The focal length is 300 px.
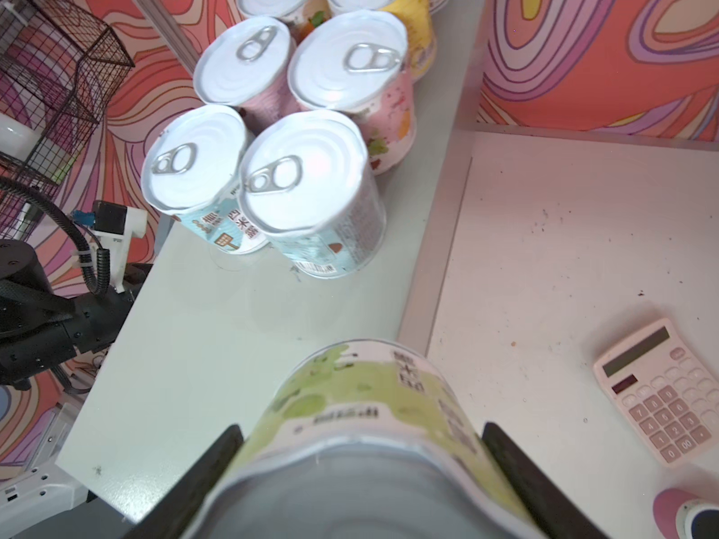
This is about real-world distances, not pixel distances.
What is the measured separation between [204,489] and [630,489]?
0.551m

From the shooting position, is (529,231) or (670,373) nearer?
(670,373)

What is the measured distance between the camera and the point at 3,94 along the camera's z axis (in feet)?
1.592

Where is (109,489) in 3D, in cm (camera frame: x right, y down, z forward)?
(-16.2, 13.4, 19.5)

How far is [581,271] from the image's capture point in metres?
0.492

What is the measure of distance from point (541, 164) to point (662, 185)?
0.597 feet

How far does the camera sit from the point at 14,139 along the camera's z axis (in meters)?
0.411

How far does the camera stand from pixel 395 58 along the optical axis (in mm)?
172

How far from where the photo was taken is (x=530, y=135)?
599 mm

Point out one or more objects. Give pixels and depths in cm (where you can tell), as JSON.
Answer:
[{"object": "counter", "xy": [233, 316], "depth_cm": 21.5}, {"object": "pink calculator", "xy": [668, 390], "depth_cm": 40.0}, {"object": "green-labelled can", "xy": [354, 386]}]

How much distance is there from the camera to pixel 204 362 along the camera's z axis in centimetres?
20.9

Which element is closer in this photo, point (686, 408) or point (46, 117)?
point (686, 408)

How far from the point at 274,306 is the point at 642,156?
67.1 cm

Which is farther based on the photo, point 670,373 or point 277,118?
point 670,373

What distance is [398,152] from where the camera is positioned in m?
0.214

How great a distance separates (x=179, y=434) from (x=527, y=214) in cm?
57.6

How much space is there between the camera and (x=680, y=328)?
1.434 feet

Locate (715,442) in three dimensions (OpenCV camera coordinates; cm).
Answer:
(44.2, 20.0, 38.1)
